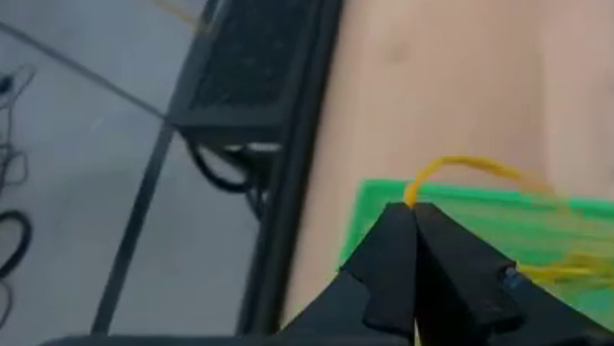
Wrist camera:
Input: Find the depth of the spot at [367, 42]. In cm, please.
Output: About 40.0 centimetres
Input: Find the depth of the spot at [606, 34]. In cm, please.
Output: About 30.1 centimetres
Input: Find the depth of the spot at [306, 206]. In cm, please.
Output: About 36.2 centimetres
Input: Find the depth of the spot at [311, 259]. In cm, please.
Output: About 34.3 centimetres
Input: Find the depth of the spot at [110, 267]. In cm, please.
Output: About 177.4 centimetres
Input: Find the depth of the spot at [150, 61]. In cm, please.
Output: About 219.9 centimetres
